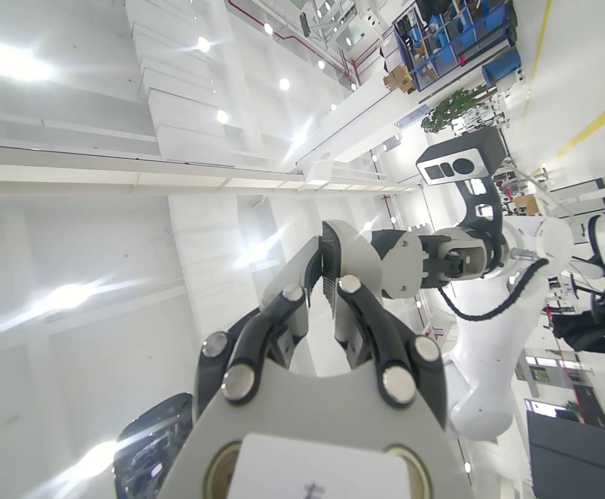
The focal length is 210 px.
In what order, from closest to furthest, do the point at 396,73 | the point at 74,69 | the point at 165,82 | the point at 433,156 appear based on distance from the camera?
1. the point at 433,156
2. the point at 74,69
3. the point at 165,82
4. the point at 396,73

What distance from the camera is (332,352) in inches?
200.02

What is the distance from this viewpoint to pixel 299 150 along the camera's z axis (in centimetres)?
619.7

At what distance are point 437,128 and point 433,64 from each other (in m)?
1.55

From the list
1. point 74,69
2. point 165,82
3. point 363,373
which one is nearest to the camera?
point 363,373

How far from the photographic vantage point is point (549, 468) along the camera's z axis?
2.72 meters

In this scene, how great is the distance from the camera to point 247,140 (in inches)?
185.94

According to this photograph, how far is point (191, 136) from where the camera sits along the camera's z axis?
397.1cm

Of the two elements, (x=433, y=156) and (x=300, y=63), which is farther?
(x=300, y=63)

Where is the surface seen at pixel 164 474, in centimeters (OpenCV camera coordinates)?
(-28.6, 44.3, 38.3)

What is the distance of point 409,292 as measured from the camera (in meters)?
0.19

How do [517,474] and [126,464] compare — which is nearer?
[126,464]

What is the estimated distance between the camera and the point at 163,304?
3.87m

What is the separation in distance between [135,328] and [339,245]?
5033mm

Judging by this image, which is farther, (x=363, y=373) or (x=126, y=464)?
(x=126, y=464)

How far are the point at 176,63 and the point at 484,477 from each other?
37.288 ft

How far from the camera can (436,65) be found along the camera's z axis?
4.04 meters

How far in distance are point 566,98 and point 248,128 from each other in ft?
16.69

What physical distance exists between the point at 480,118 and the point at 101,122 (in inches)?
296.21

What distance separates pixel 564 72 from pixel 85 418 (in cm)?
751.1

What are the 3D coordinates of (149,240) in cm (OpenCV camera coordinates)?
(-314.9, 13.0, 385.8)

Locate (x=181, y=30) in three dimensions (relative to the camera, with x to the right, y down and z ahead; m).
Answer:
(-2.590, -3.776, 3.922)

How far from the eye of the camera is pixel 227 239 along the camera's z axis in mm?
4538
